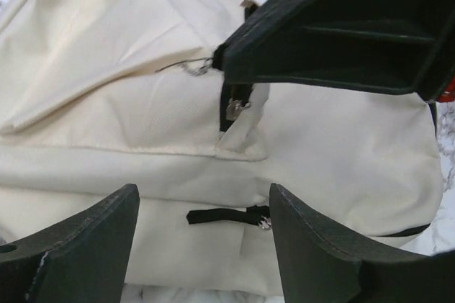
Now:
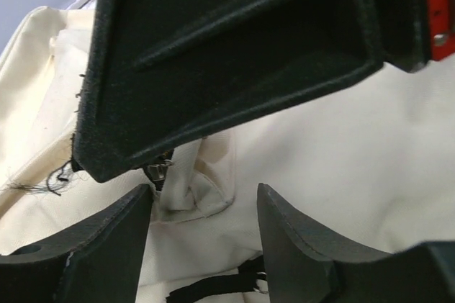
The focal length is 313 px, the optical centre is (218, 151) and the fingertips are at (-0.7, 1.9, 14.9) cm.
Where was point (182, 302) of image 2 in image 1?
[199, 220]
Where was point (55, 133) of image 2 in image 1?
[123, 42]
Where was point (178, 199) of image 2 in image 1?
[235, 141]
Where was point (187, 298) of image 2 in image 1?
[203, 218]
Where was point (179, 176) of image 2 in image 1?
[245, 123]
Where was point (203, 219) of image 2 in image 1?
[245, 162]
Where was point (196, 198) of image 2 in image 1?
[246, 145]
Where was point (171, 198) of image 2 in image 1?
[230, 139]
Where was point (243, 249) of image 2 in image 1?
[257, 195]
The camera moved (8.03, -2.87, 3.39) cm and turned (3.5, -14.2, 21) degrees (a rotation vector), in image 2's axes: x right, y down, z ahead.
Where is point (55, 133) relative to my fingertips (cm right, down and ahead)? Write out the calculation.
Same point in image 1: (123, 42)
Lens distortion: small
Corrected for the turn = (123, 42) rotated by (-3.5, 14.2, -21) degrees = (176, 93)
Disparity in x = 176 - 55 = 121 px
Pixels from centre = 176 - 218 = -42 px
Depth = (focal length × move right - pixels from centre × move ahead) / disparity = (313 × 8.03 - (-42) × 3.39) / 121 = (2513.39 - (-142.38)) / 121 = 2655.77 / 121 = 21.9 cm
Right of the camera = (x - centre x) × depth / focal length = (55 - 218) × 21.9 / 313 = -11.4 cm
Down from the camera = (y - centre y) × depth / focal length = (133 - 151) × 21.9 / 313 = -1.3 cm
From the fingertips = (right, down, depth) - fingertips = (-11.4, -1.3, 21.9) - (-0.7, 1.9, 14.9) = (-10.7, -3.2, 7.0) cm
Between the fingers? no
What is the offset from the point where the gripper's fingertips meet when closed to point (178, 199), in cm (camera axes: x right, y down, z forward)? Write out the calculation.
Same point in image 1: (235, 141)
Lens distortion: small
Corrected for the turn = (235, 141) rotated by (-3.5, 14.2, -21) degrees = (312, 140)
Disparity in x = 312 - 178 = 134 px
Pixels from centre = 312 - 218 = 94 px
Depth = (focal length × move right - pixels from centre × move ahead) / disparity = (313 × 8.03 - 94 × 3.39) / 134 = (2513.39 - 318.66) / 134 = 2194.73 / 134 = 16.4 cm
Right of the camera = (x - centre x) × depth / focal length = (178 - 218) × 16.4 / 313 = -2.1 cm
Down from the camera = (y - centre y) × depth / focal length = (199 - 151) × 16.4 / 313 = 2.5 cm
From the fingertips = (right, down, depth) - fingertips = (-2.1, 2.5, 16.4) - (-0.7, 1.9, 14.9) = (-1.4, 0.6, 1.5) cm
Between the fingers? maybe
